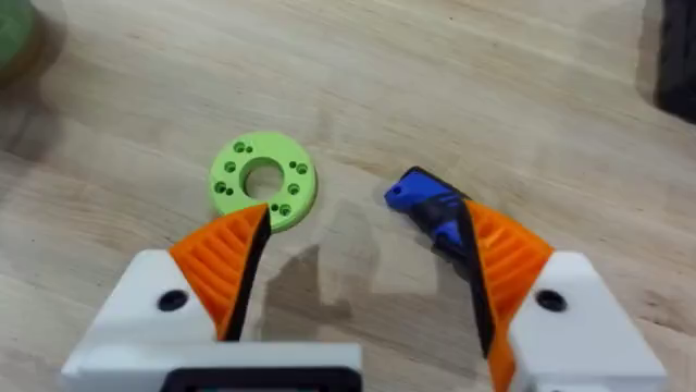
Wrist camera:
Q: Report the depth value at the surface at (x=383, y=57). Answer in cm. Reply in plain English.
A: It's roughly 39.9 cm from the lens.
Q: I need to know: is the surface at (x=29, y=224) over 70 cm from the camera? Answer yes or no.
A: No
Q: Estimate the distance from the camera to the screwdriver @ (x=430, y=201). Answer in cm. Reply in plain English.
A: The screwdriver @ (x=430, y=201) sits about 32.1 cm away.
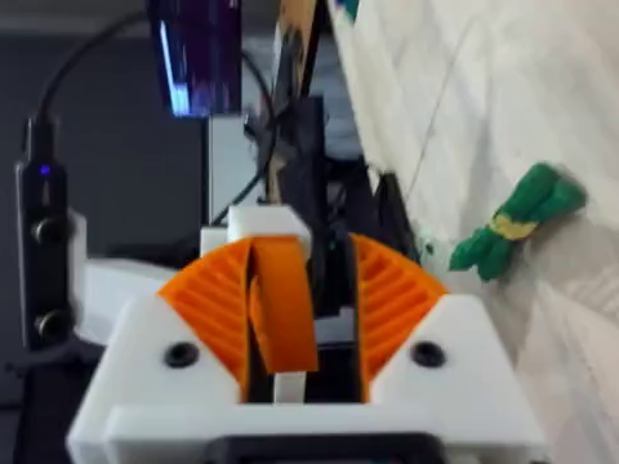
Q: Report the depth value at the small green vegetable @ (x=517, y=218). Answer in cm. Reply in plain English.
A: It's roughly 26.4 cm from the lens.
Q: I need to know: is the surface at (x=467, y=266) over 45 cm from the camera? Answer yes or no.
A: No
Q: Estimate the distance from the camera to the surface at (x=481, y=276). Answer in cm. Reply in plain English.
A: The surface at (x=481, y=276) sits about 31.3 cm away.
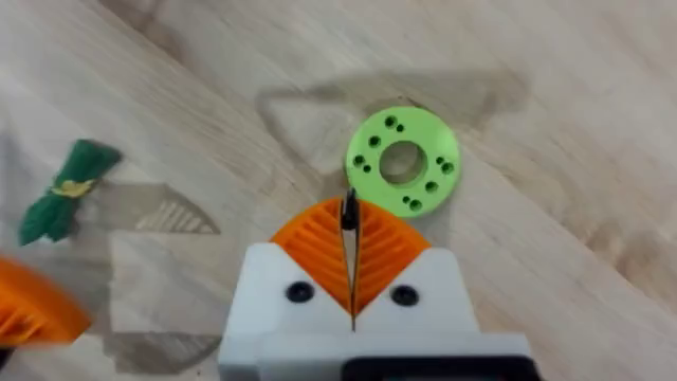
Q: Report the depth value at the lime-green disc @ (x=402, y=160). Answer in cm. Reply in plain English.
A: It's roughly 31.7 cm from the lens.
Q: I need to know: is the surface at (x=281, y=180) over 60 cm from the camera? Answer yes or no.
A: No
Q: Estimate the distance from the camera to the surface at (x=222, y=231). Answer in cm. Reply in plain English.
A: The surface at (x=222, y=231) sits about 33.4 cm away.
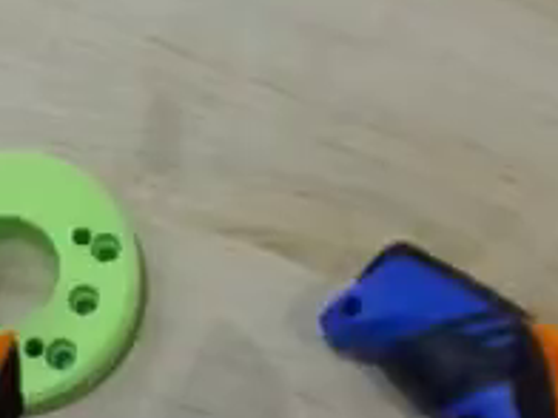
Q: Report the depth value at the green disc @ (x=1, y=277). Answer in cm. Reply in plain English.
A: It's roughly 34.9 cm from the lens.
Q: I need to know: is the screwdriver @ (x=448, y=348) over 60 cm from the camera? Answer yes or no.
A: No
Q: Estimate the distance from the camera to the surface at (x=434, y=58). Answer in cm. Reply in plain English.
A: The surface at (x=434, y=58) sits about 39.9 cm away.
